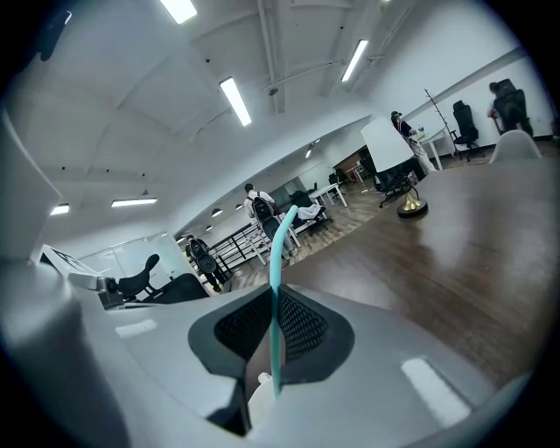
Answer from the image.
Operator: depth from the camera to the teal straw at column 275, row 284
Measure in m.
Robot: The estimated depth of the teal straw at column 275, row 284 from the camera is 0.10 meters.
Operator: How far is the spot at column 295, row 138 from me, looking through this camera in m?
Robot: The distance between the lens and the spot at column 295, row 138 is 3.24 meters.
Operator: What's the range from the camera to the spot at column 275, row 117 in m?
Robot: Seen from the camera, the spot at column 275, row 117 lies at a depth of 3.08 meters.
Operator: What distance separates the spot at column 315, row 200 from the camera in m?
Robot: From where the picture was taken, the spot at column 315, row 200 is about 3.41 meters away.
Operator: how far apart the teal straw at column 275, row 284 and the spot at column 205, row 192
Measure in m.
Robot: The teal straw at column 275, row 284 and the spot at column 205, row 192 are 4.20 meters apart.
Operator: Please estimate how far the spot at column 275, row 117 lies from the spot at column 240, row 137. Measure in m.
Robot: Measured point to point, the spot at column 275, row 117 and the spot at column 240, row 137 are 1.11 meters apart.
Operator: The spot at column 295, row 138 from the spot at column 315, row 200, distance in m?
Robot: Between the spot at column 295, row 138 and the spot at column 315, row 200, the distance is 1.78 meters.
